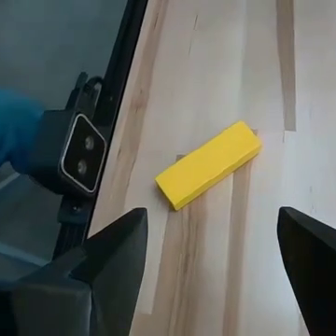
[request] Before I do anything, I need to know how wide the yellow block at x=207, y=165 is. Answer in a sentence.
[reply] The span of the yellow block at x=207, y=165 from edge to edge is 3 cm.
[request] longest dimension the yellow block at x=207, y=165
Answer in a sentence.
[reply] The longest side of the yellow block at x=207, y=165 is approximately 8 cm.
[request] the depth at the yellow block at x=207, y=165? Answer in a sentence.
[reply] Relative to the camera, the yellow block at x=207, y=165 sits at a depth of 21 cm.
